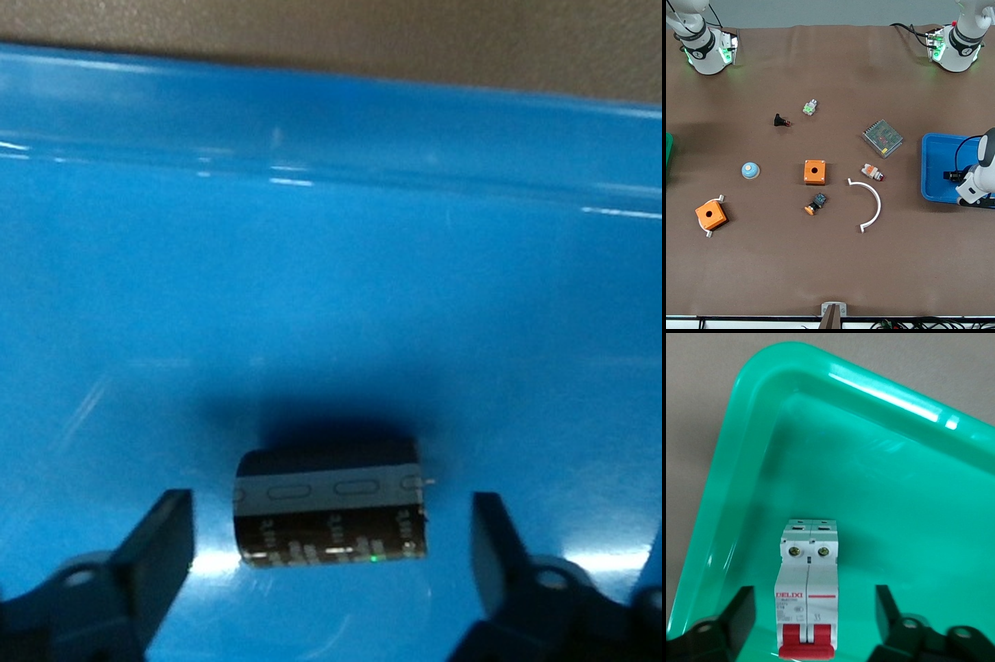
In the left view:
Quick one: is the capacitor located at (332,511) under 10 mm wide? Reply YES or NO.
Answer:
NO
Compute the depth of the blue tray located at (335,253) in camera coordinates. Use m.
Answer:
0.131
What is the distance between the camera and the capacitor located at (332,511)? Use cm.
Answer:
13.4
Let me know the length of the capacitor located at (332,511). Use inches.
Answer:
1.8
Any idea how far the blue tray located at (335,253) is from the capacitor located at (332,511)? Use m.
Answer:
0.061
